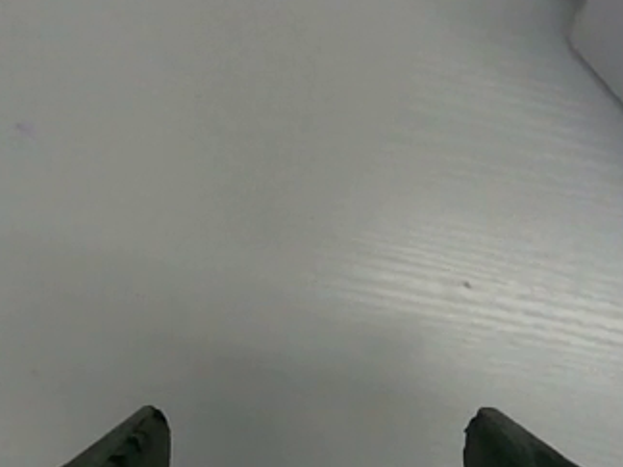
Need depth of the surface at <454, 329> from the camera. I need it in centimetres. about 30.1 cm
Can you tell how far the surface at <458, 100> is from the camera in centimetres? about 31.1 cm
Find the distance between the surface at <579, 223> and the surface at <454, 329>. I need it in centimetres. about 6.5 cm
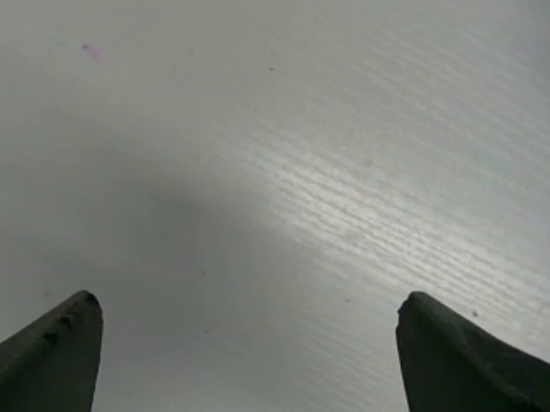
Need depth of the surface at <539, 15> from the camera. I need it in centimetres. about 27.7 cm
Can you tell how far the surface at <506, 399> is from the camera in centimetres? about 8.5 cm
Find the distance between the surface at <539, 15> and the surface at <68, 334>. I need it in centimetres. about 24.3 cm
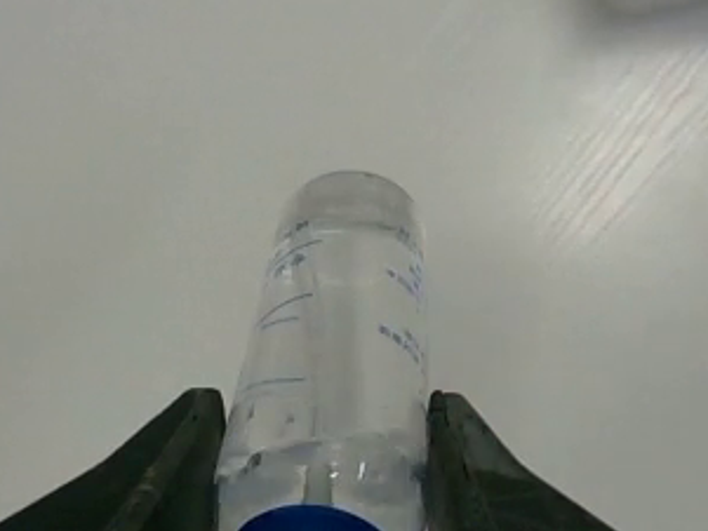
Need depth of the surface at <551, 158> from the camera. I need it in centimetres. about 38.4 cm
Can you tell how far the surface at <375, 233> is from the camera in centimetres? about 17.2 cm
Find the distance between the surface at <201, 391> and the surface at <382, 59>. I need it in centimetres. about 27.6 cm
